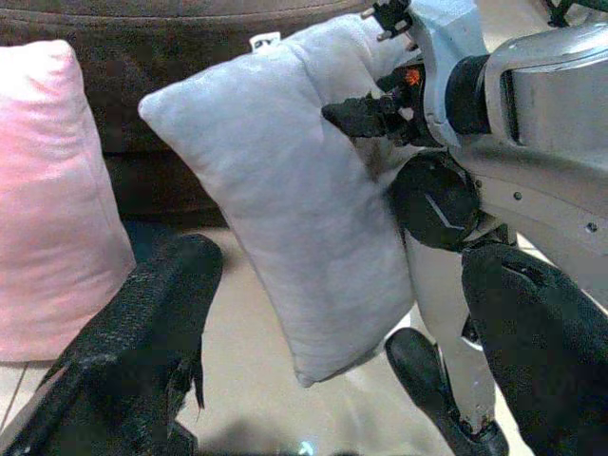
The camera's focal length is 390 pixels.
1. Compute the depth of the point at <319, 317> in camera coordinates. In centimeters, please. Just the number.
41.9
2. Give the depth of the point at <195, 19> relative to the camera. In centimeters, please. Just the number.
34.4
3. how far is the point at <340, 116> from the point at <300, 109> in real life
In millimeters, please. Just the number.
33
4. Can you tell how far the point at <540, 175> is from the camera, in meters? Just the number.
0.237
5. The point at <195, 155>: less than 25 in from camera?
yes
